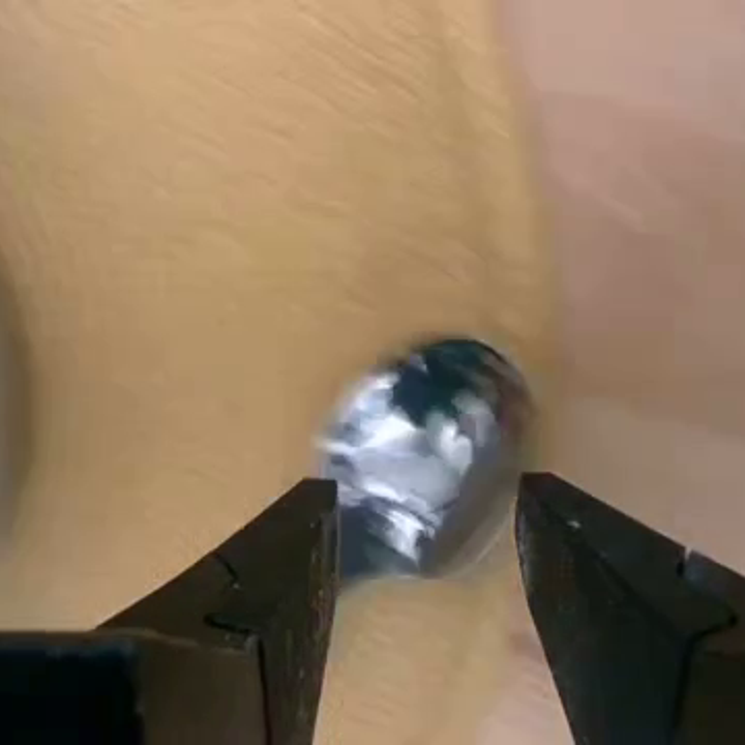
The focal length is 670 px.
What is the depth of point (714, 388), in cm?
10.7
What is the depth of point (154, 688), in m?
0.038
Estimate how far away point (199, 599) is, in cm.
6.4
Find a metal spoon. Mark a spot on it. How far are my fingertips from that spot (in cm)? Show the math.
Where the fingertips would meet: at (434, 492), depth ≈ 10.9 cm
Metal spoon: at (425, 433), depth ≈ 11.9 cm
Ahead = object depth - fingertip depth = 11.9 - 10.9 = 1.0 cm
Right of the fingertips ≈ -0.1 cm
Down from the fingertips ≈ -0.9 cm
Total distance = √(ahead² + right² + down²) = √(1.0² + (-0.1)² + (-0.9)²) = 1.3 cm
